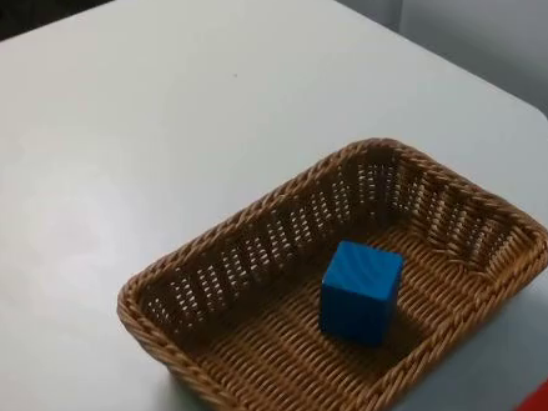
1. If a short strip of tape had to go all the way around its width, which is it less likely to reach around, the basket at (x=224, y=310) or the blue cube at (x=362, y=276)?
the basket
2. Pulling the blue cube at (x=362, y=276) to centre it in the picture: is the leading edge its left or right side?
left
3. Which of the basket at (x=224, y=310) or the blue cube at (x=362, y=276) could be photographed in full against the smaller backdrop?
the blue cube
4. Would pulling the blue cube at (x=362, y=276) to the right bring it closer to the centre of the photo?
no
